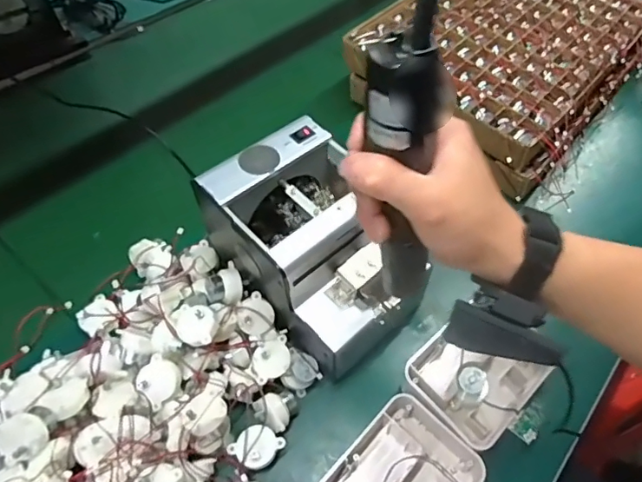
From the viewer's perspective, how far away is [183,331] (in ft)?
1.458

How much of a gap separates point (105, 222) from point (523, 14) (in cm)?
62.3

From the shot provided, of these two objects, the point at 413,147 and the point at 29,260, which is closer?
the point at 413,147

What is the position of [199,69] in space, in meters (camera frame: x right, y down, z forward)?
(-0.214, -0.317, 0.943)

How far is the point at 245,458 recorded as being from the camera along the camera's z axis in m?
0.431

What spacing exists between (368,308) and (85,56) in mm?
645

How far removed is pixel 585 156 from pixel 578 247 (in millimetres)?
401

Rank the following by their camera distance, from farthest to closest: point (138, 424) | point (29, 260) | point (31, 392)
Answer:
point (29, 260), point (31, 392), point (138, 424)

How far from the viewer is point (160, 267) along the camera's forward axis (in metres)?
0.533

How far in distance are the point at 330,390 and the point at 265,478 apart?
90 millimetres

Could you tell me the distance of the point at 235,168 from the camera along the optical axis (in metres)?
0.442

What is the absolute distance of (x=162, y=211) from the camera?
0.653 metres

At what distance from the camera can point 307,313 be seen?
0.441 metres

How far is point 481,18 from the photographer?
658 mm

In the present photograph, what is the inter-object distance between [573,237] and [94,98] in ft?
2.602

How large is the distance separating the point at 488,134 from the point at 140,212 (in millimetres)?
428

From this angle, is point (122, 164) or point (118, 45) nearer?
point (122, 164)

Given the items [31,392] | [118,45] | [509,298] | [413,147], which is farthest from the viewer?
[118,45]

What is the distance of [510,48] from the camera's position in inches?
24.61

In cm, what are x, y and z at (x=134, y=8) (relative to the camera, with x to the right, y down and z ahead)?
(-28.0, -36.2, 80.8)

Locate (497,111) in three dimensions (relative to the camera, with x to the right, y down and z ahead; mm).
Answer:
(214, -156, 560)

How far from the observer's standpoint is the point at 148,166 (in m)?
0.664

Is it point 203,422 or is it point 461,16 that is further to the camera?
point 461,16
